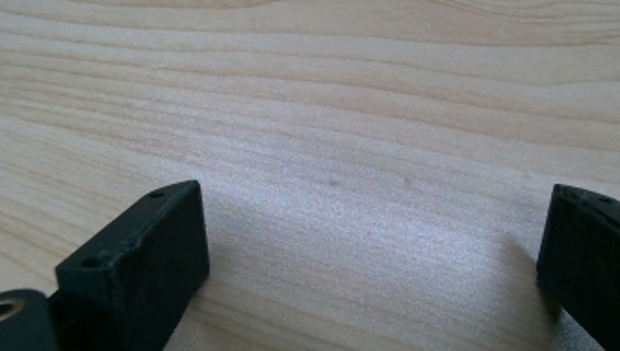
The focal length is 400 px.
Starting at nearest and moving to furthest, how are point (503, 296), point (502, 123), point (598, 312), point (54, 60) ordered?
1. point (598, 312)
2. point (503, 296)
3. point (502, 123)
4. point (54, 60)

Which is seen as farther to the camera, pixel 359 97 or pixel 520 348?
pixel 359 97

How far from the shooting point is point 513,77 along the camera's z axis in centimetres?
12.5

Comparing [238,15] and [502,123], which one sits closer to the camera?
[502,123]

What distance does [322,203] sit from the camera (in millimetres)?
108

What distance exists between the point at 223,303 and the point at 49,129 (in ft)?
0.253

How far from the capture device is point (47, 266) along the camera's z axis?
0.104 metres

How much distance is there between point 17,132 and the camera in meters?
0.125

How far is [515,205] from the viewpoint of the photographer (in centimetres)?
10.4

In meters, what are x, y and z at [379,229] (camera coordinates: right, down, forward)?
(0.018, 0.014, 0.103)

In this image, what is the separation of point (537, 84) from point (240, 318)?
0.112 metres

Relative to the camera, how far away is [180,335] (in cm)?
9.4

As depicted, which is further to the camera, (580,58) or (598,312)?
(580,58)

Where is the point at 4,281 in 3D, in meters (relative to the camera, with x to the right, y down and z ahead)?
(-0.074, 0.026, 0.103)

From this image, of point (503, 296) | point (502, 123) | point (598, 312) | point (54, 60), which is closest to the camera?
point (598, 312)

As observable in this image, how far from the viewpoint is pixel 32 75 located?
136mm

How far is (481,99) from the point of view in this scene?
0.399 feet

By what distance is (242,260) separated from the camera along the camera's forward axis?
0.333 ft

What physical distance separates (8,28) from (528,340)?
186 mm

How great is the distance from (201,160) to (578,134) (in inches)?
4.33

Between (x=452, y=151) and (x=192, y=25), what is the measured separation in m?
0.097

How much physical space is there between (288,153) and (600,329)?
3.27 inches

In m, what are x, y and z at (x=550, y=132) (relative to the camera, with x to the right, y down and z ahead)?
(0.071, -0.013, 0.115)
